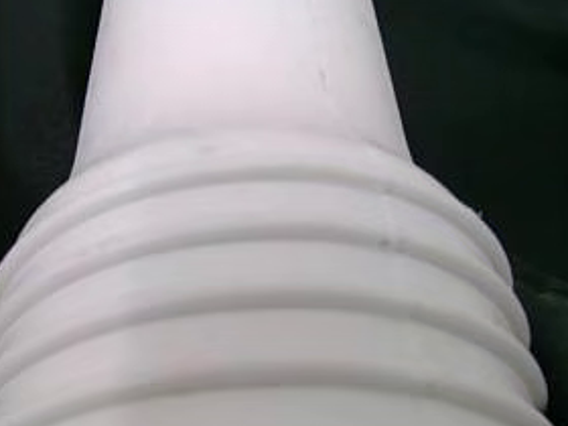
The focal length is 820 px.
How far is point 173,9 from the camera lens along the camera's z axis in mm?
86

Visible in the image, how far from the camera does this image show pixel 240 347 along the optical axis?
55 millimetres

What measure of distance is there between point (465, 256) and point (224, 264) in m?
0.02

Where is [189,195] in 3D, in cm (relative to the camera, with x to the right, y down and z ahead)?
(-0.7, -0.1, 6.2)

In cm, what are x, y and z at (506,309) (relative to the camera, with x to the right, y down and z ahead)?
(1.7, 0.8, 6.9)

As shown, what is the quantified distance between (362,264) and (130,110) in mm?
30

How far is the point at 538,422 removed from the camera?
62mm

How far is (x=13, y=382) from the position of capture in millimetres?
60

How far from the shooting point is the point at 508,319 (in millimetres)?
70

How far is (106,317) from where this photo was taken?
5.8 centimetres

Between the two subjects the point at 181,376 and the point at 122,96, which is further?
the point at 122,96

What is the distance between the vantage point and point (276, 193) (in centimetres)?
6.2

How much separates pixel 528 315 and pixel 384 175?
0.97 inches

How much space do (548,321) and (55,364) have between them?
4.3cm

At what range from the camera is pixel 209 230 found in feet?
0.20

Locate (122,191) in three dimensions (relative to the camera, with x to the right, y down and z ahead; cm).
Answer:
(-1.3, -0.2, 6.3)

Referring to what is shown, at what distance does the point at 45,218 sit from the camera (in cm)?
6.4

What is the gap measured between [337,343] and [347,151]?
15 mm
